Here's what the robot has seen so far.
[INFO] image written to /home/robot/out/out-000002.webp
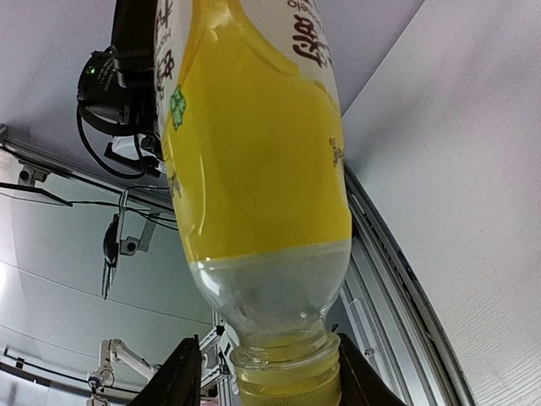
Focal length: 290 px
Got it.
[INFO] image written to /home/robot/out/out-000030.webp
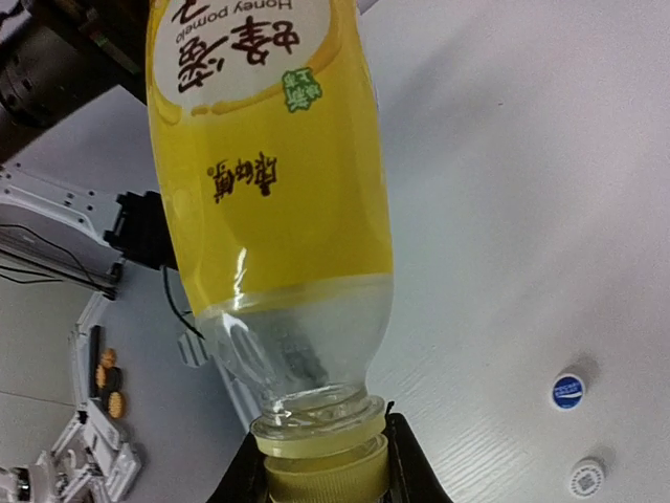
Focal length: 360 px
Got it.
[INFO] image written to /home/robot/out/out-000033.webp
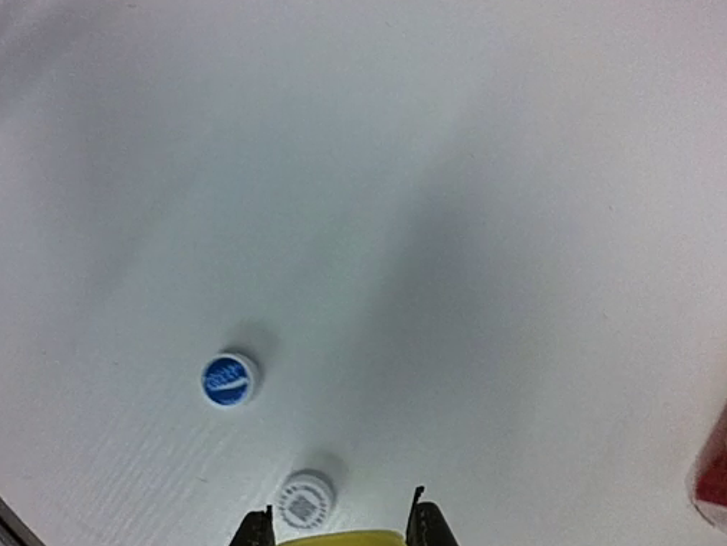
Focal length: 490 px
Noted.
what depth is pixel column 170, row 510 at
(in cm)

23.6

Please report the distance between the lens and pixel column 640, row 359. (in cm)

25.6

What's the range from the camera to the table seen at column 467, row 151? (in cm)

28.5

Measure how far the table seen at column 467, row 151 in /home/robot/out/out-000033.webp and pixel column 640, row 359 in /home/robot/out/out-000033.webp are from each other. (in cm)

16.1

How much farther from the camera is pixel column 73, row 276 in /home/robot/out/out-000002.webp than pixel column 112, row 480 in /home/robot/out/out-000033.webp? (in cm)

114.8

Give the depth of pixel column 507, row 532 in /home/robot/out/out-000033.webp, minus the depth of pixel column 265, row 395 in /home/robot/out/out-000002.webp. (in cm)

17.2

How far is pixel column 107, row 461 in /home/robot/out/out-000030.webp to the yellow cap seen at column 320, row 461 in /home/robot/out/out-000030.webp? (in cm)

64.1

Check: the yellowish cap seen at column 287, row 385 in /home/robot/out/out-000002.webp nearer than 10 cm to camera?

Yep

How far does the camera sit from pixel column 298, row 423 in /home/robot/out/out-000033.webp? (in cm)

24.9

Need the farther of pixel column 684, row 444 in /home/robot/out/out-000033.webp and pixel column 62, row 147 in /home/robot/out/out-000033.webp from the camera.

pixel column 62, row 147 in /home/robot/out/out-000033.webp

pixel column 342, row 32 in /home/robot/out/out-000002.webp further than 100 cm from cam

Nope

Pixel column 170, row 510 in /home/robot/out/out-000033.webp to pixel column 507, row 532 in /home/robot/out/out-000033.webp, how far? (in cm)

18.5

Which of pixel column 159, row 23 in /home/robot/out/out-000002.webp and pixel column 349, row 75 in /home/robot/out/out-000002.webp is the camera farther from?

pixel column 349, row 75 in /home/robot/out/out-000002.webp

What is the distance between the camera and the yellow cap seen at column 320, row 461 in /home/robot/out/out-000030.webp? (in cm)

6.8

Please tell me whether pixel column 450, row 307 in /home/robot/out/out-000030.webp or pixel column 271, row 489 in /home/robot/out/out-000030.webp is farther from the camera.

pixel column 450, row 307 in /home/robot/out/out-000030.webp

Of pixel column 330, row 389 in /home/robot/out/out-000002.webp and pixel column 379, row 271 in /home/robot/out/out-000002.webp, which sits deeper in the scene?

pixel column 379, row 271 in /home/robot/out/out-000002.webp

